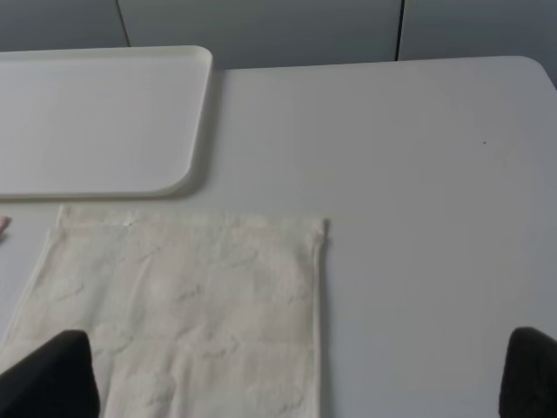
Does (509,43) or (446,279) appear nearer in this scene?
(446,279)

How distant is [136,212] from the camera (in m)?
0.514

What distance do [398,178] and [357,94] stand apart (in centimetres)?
14.5

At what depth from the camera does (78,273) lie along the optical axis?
1.528 feet

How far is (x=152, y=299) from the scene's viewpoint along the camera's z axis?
443 mm

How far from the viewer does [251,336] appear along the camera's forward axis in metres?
0.413

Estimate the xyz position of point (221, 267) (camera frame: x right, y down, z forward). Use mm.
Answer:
(-52, 50, 461)

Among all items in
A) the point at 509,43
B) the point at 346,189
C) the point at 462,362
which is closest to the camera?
the point at 462,362

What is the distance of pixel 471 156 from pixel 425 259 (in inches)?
5.80

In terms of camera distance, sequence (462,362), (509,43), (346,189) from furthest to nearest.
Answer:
1. (509,43)
2. (346,189)
3. (462,362)

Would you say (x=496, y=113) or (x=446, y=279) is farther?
(x=496, y=113)

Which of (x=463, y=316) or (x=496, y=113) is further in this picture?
(x=496, y=113)

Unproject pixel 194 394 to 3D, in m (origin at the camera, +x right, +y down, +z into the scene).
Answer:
(-0.062, 0.131, 0.383)

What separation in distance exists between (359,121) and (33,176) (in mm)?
352

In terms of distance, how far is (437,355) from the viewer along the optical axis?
399 mm

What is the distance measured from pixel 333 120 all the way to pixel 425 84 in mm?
127

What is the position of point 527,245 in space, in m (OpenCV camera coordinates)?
(0.214, 0.030, 0.465)

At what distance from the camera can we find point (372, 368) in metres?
0.394

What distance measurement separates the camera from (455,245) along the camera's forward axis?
468 millimetres

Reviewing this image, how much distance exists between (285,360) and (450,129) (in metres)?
0.321

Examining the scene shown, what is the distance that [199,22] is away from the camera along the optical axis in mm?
752

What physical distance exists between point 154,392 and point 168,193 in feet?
0.680

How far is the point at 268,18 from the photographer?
0.745 metres
